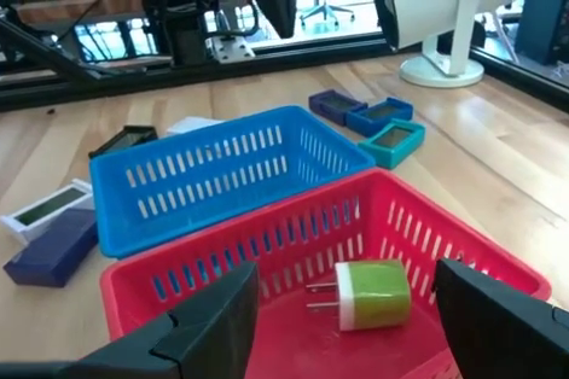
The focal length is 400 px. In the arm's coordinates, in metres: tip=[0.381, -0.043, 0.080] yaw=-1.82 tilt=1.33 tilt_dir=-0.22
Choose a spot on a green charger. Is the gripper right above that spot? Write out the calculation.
Green charger: pixel (371, 293)
Going straight down, the gripper lands: below the image
Error right in the image ≈ 0.009 m
Error up in the image ≈ 0.059 m
Image right, in the arm's axes = (cos(yaw), sin(yaw)) = (cos(-1.82), sin(-1.82)) = (-0.247, -0.969)
Image up, in the arm's axes = (-sin(yaw), cos(yaw)) = (0.969, -0.247)
Move = error right * image right + error up * image up = 0.009 * (-0.247, -0.969) + 0.059 * (0.969, -0.247) = (0.055, -0.023) m
Goal = tip + move = (0.381, -0.043) + (0.055, -0.023) = (0.436, -0.066) m
Distance to move = sqrt(0.055^2 + (-0.023)^2) = 0.060 m
Lined up (within 0.02 m)? 0.060 >= 0.02, so no
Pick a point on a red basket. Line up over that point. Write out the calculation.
Red basket: pixel (424, 229)
Going straight down, the gripper lands: below the image
Error right in the image ≈ 0.039 m
Error up in the image ≈ 0.085 m
Image right, in the arm's axes = (cos(yaw), sin(yaw)) = (cos(-1.82), sin(-1.82)) = (-0.247, -0.969)
Image up, in the arm's axes = (-sin(yaw), cos(yaw)) = (0.969, -0.247)
Move = error right * image right + error up * image up = 0.039 * (-0.247, -0.969) + 0.085 * (0.969, -0.247) = (0.073, -0.059) m
Goal = tip + move = (0.381, -0.043) + (0.073, -0.059) = (0.454, -0.102) m
Distance to move = sqrt(0.073^2 + (-0.059)^2) = 0.094 m
Already lined up (within 0.02 m)? 0.094 >= 0.02, so no
